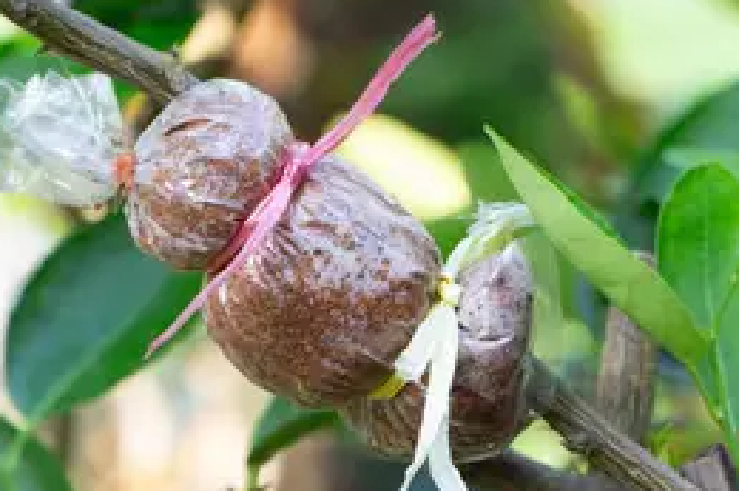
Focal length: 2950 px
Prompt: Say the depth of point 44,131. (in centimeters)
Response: Approximately 60.5cm.

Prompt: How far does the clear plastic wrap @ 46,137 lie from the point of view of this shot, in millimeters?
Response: 605mm from the camera.

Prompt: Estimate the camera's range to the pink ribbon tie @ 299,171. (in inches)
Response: It's roughly 23.3in from the lens.

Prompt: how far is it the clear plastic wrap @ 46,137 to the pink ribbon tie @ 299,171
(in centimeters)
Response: approx 5.4cm

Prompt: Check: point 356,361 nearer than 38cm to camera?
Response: Nope.

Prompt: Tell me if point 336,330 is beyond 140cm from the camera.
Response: Nope.

